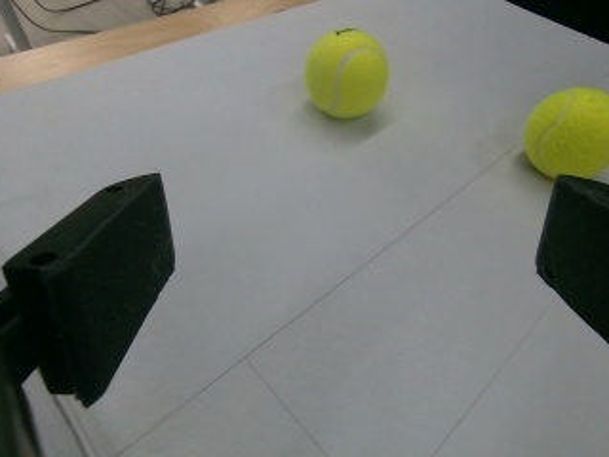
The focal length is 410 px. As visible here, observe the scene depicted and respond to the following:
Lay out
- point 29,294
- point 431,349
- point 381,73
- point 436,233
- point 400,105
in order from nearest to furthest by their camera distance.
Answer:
point 29,294
point 431,349
point 436,233
point 381,73
point 400,105

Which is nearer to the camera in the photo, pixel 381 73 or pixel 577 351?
pixel 577 351

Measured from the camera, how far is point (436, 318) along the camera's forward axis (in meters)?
0.225

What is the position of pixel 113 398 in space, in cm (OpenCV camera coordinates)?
(-8.6, 7.7, 19.1)

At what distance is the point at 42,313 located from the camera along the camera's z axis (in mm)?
65

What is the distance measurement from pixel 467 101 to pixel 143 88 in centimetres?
28.4

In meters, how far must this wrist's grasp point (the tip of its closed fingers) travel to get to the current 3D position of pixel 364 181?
0.191

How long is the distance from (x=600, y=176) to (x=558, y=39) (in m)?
0.256

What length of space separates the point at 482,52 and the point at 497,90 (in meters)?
0.076

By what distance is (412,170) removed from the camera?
30.5cm

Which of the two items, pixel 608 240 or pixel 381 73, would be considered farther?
pixel 381 73

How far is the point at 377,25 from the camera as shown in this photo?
18.08 inches

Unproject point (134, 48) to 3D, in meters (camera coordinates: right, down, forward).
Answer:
(-0.176, -0.187, 0.439)

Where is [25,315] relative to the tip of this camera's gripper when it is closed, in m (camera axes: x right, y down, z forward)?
(-0.054, 0.018, -0.042)

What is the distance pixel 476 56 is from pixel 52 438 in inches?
18.53

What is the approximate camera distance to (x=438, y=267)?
0.816ft

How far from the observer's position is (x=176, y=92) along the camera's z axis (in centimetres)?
35.2

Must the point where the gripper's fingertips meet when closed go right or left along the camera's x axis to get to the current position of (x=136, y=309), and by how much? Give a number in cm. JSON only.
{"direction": "left", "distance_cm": 4.4}

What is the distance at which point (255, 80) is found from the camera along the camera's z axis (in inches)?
14.57

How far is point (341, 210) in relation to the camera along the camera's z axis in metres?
0.274

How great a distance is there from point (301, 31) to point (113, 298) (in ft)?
1.396

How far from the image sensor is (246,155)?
30.4 centimetres

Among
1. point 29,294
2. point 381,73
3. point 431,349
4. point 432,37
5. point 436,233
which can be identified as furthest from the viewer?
point 432,37

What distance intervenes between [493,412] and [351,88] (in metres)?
0.226

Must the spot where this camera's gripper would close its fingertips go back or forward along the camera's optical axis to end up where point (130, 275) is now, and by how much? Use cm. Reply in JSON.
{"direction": "back", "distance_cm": 2.6}

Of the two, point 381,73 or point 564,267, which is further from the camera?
point 381,73

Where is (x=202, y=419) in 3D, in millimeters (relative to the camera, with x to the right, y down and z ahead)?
(-45, 86, 187)
